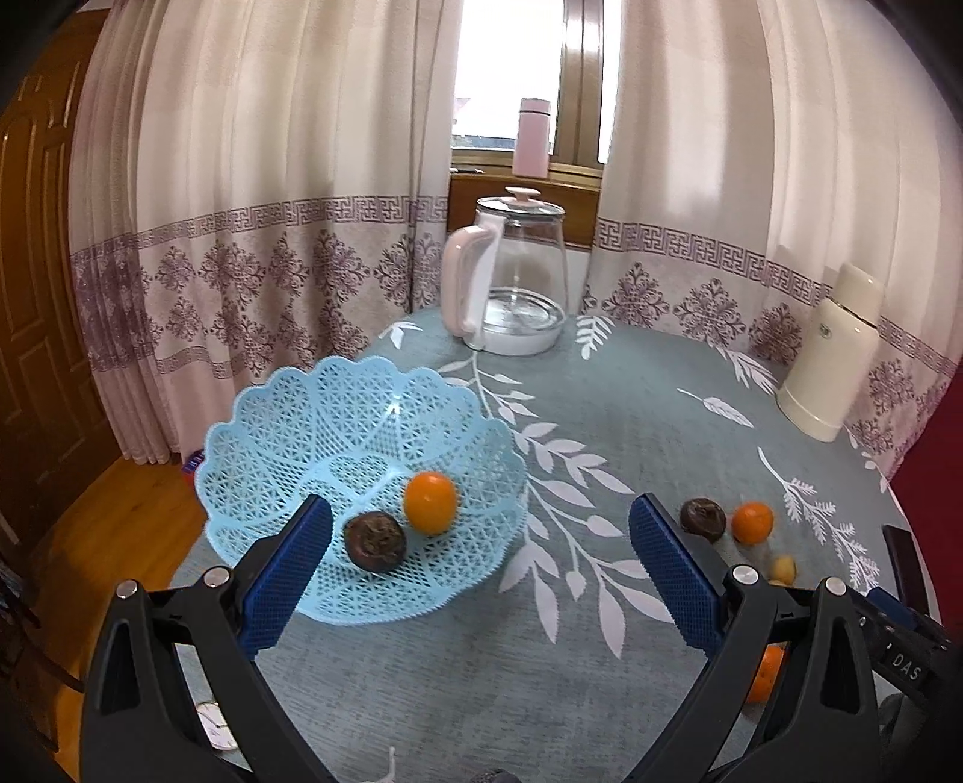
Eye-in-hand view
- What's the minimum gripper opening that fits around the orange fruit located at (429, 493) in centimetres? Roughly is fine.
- around 4 centimetres
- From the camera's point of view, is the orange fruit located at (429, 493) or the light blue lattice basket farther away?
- the light blue lattice basket
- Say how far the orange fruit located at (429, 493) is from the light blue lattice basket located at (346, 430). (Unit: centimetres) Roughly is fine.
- around 11 centimetres
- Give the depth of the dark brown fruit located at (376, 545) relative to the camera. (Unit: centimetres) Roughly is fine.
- around 21 centimetres
